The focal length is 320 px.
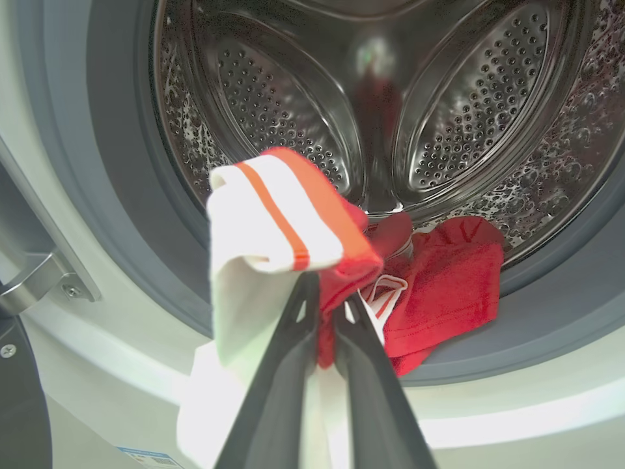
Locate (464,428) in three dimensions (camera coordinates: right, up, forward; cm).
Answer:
(13.2, -16.9, 25.8)

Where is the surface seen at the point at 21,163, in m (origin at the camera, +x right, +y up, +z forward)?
(-0.137, 0.034, 0.153)

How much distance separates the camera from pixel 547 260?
212 mm

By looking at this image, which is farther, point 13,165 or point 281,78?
point 281,78

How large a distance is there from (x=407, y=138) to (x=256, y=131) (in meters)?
0.23

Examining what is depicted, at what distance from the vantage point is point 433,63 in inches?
15.60

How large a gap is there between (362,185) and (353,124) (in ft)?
0.33

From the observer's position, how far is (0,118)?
0.14m

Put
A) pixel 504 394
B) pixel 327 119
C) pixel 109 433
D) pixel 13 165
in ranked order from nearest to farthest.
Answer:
pixel 13 165, pixel 504 394, pixel 109 433, pixel 327 119

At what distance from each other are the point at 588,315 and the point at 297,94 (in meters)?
0.42

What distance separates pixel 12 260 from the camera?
0.602ft

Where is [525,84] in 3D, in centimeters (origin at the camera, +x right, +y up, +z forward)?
(27.1, 19.3, 39.0)

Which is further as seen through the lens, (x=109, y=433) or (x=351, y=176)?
(x=351, y=176)

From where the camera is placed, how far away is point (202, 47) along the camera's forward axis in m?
0.43

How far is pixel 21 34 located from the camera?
11.7 centimetres

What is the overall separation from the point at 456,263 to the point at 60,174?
25.6 cm

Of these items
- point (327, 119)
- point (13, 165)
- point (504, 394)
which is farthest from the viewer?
point (327, 119)

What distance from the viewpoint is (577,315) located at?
175mm

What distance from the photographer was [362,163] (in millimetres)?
500

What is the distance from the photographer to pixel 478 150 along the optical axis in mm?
454

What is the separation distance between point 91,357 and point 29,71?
19.7cm

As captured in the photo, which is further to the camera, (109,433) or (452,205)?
(452,205)

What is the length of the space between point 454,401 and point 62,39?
32.0 cm
